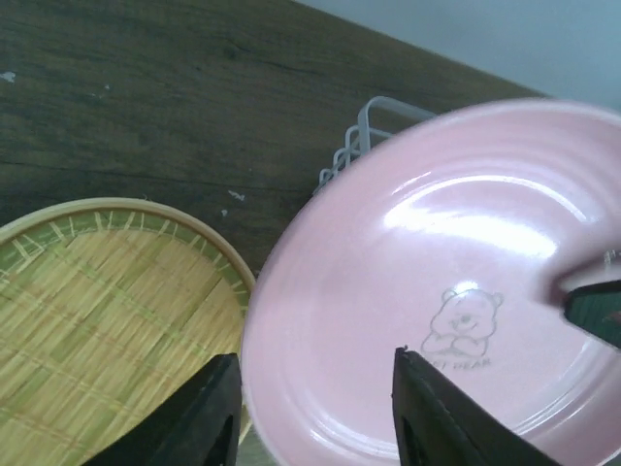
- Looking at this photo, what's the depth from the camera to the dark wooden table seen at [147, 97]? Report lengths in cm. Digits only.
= 31.8
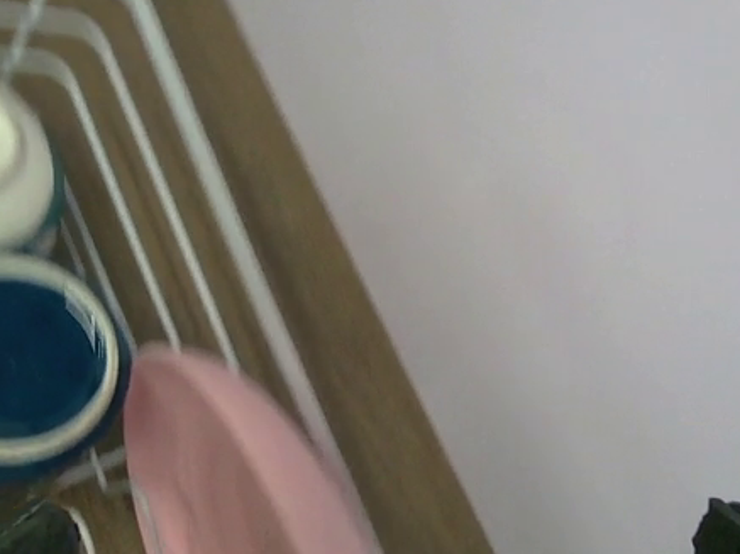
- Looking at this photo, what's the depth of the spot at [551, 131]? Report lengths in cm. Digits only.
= 40.9
